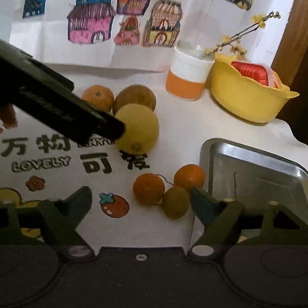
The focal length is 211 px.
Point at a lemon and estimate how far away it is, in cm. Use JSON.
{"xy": [139, 127], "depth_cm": 22.3}
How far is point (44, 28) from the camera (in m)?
0.28
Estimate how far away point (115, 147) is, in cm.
25.4
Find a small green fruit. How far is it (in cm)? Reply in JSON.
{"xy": [175, 202], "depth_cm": 18.4}
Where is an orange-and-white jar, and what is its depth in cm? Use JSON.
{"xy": [188, 75], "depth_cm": 38.0}
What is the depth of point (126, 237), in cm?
16.5
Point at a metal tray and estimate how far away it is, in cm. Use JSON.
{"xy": [280, 171], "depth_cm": 28.2}
